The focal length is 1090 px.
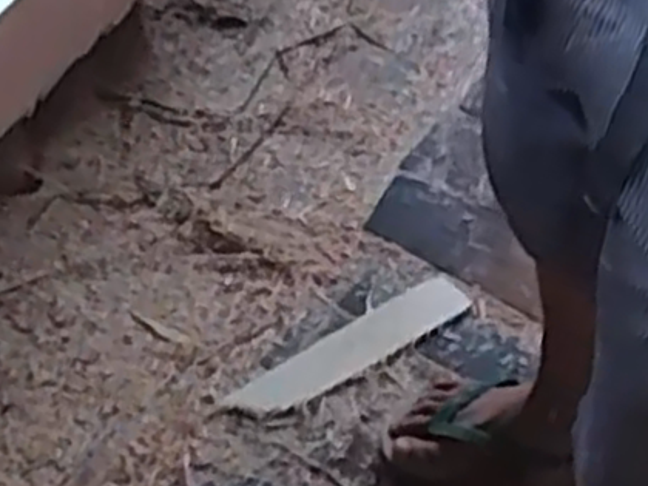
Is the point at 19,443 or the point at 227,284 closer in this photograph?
the point at 19,443

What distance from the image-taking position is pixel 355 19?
5.454 ft

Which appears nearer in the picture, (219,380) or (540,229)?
(540,229)

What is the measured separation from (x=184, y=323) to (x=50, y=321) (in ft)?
0.553

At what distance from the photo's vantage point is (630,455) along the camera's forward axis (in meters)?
0.770

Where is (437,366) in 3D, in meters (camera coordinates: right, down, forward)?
(0.135, 0.147, 1.300)

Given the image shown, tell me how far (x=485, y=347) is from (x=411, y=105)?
0.408 m

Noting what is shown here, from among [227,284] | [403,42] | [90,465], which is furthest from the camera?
[403,42]

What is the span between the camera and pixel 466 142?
1.515 m

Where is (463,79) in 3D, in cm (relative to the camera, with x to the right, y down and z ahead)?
(20.3, -23.8, 157.9)

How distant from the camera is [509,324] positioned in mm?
1343

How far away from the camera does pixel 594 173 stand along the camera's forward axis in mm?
664

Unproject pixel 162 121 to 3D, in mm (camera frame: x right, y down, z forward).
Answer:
(-230, -174, 1547)

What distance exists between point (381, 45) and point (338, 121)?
162mm

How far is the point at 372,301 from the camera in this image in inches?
53.94

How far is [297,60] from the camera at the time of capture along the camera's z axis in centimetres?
162.2

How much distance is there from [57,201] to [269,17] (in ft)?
1.477

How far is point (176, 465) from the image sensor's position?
1244 millimetres

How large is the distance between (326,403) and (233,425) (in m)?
0.111

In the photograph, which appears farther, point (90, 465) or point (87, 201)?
point (87, 201)

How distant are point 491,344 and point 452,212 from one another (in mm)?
204

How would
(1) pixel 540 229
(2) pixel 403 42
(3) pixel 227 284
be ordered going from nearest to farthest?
(1) pixel 540 229 < (3) pixel 227 284 < (2) pixel 403 42

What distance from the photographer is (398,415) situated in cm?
126.1
